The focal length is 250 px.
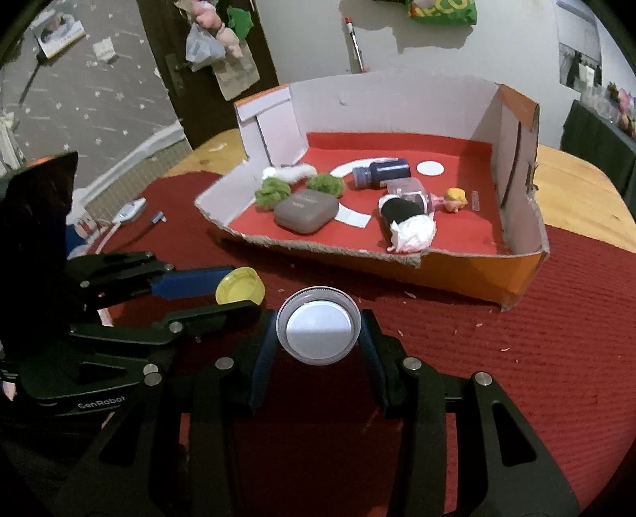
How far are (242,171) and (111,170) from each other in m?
0.921

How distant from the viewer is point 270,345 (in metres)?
0.095

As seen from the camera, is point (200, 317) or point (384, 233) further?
point (384, 233)

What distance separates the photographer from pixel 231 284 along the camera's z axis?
0.491ft

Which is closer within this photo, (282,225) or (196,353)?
(196,353)

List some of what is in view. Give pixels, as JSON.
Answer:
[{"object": "clear lid", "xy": [319, 331]}]

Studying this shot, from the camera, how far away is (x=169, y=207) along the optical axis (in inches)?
13.42

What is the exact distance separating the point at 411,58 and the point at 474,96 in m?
1.069

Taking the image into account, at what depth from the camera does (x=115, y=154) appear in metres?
0.700

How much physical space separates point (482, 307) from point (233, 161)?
423mm

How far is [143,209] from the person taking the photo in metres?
0.376

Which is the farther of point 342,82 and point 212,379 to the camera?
point 342,82

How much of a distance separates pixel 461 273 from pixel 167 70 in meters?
1.311

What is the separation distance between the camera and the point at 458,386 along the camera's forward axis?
0.064 m

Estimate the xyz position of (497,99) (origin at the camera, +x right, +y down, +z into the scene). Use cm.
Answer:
(20.4, -17.4, 17.2)

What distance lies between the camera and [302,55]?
1120 millimetres

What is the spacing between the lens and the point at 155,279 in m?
0.137

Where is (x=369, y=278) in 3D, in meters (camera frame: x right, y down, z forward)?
(0.040, 0.017, 0.172)
